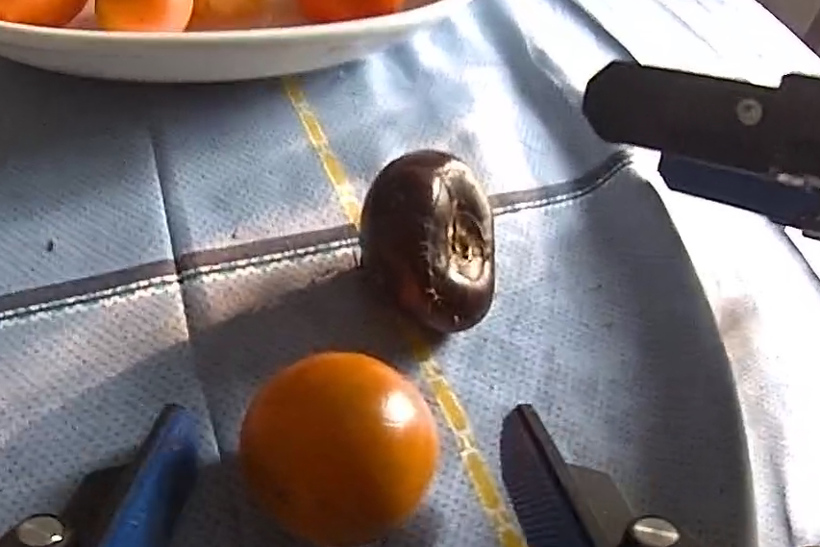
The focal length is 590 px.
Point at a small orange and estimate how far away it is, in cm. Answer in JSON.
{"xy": [338, 436], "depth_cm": 9.6}
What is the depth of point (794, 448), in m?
0.142
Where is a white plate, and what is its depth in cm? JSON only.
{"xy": [285, 46], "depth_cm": 16.4}
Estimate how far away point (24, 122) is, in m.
0.177
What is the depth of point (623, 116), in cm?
11.5
